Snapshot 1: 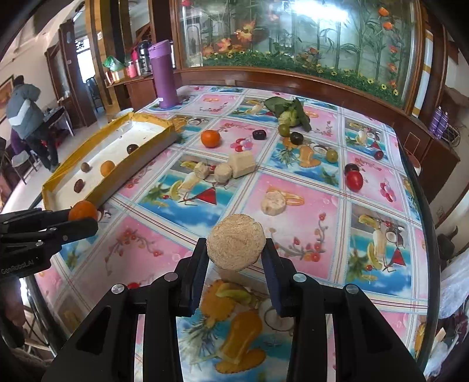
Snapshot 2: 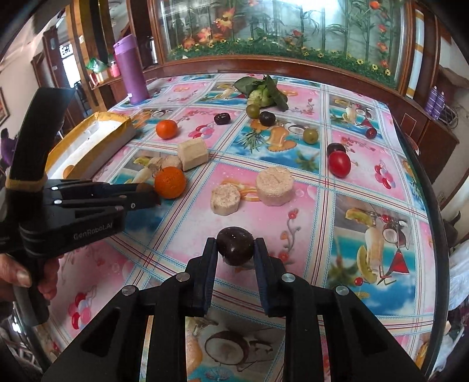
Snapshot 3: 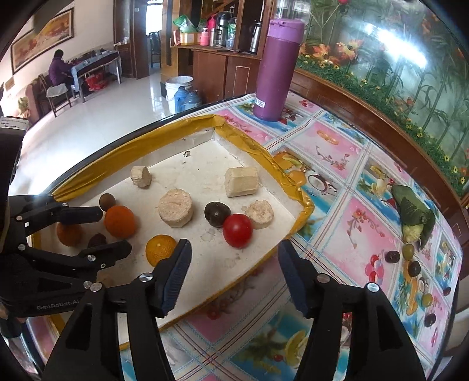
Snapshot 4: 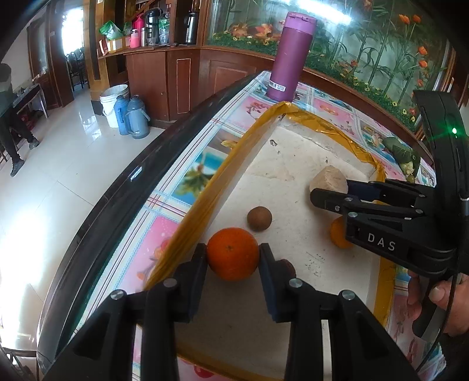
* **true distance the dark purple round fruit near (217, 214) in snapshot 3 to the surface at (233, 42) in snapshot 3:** 1.512 m
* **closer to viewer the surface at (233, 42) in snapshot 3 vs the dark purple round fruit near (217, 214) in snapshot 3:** The dark purple round fruit near (217, 214) in snapshot 3
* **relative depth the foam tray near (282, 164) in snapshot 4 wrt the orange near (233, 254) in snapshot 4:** 0.109 m
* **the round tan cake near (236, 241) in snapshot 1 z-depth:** 0.102 m
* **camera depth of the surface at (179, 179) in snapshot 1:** 0.267 m
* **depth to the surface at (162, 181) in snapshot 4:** 0.173 m
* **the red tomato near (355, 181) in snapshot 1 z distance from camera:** 0.228 m
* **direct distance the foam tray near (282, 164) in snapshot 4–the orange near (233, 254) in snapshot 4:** 0.145 m
